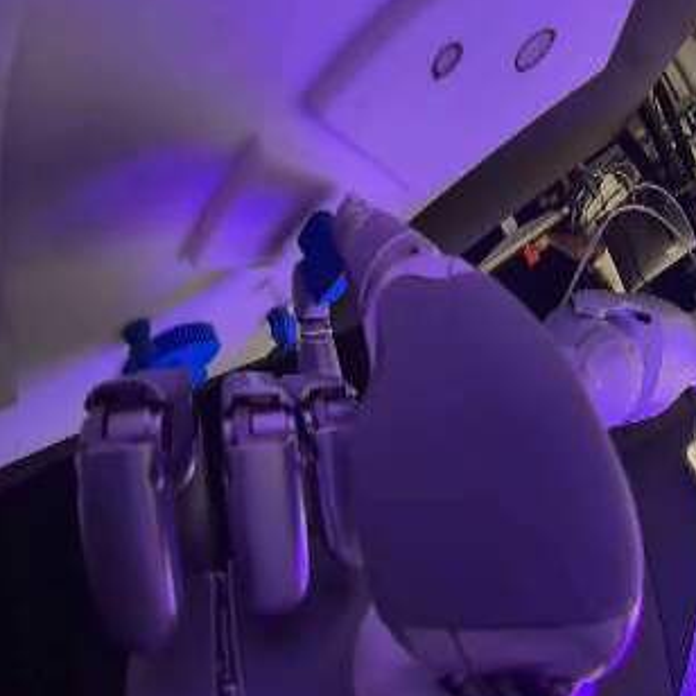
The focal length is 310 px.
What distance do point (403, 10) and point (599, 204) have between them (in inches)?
59.40

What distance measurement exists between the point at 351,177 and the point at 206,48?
0.08m

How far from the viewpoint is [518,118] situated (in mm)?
148

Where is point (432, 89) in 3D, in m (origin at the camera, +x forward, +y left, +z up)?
(0.092, -0.029, 0.076)

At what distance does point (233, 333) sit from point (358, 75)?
17.9 centimetres

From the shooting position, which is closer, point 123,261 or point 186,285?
point 123,261

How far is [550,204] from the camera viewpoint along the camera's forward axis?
3.960ft

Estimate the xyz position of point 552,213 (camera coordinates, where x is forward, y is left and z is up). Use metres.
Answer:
(1.188, -0.969, 0.523)

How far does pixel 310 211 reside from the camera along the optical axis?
0.13 metres

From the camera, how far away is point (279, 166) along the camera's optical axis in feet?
0.32

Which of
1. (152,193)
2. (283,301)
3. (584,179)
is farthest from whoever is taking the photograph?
(584,179)

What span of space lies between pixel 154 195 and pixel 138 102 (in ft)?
0.09

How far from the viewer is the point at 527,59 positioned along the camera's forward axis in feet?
0.31

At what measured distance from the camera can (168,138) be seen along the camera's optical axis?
0.07m

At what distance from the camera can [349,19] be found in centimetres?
6.2

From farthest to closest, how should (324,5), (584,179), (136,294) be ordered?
(584,179)
(136,294)
(324,5)

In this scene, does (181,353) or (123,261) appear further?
(181,353)

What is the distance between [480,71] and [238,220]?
104 mm

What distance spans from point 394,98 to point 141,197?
0.276ft

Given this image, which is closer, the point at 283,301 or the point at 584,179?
the point at 283,301

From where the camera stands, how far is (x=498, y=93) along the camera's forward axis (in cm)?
11.2

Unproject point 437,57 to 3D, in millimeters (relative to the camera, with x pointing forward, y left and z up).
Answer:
(78, -27, 75)

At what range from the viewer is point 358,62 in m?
0.07
